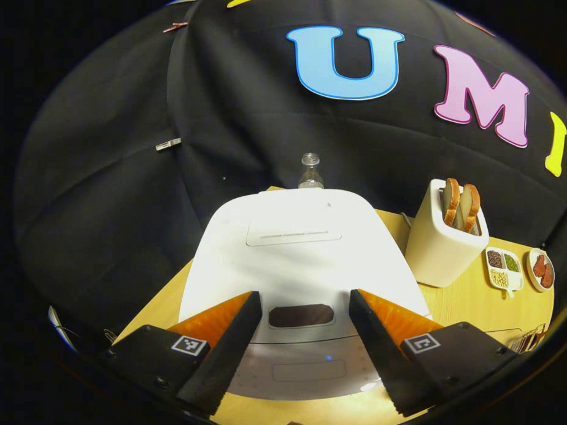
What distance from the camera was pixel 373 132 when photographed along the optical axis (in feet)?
1.473

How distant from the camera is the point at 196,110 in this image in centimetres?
60.3

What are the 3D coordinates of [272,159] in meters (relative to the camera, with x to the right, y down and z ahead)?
(-0.038, -0.200, 0.628)

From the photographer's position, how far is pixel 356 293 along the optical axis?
0.136 m

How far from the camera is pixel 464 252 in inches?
8.49

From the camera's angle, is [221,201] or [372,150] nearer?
[372,150]

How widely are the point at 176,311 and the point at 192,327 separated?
1.060 ft

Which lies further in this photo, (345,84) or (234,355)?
(345,84)

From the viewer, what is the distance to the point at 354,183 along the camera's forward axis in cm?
56.4

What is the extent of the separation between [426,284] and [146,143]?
0.992m

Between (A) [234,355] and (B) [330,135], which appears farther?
(B) [330,135]

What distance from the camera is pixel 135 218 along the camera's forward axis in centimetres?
61.8

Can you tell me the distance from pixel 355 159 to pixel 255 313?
0.519m

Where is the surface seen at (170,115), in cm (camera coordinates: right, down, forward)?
(-46.4, -43.7, 60.0)

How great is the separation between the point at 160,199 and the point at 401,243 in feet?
2.817

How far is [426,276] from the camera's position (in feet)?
0.976

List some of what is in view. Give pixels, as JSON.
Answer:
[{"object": "dark panel", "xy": [300, 315]}, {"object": "white rice cooker", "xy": [299, 252]}]

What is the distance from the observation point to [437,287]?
0.299 metres
